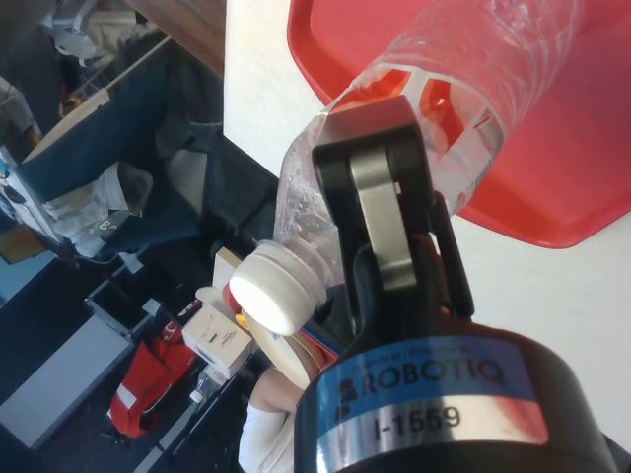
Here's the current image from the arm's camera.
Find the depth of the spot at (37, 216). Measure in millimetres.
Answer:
2430
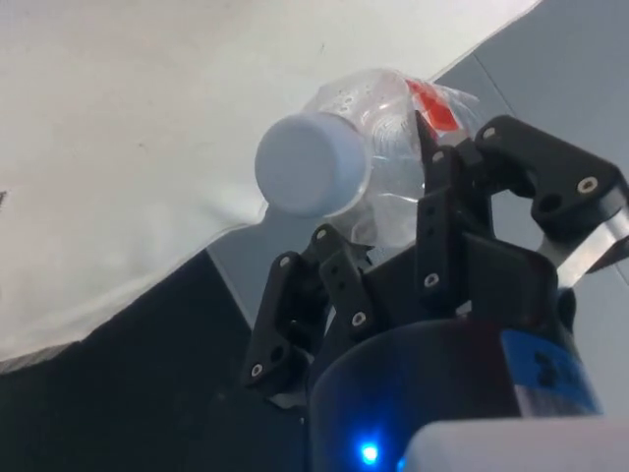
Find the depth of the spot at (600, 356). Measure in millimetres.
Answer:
1227
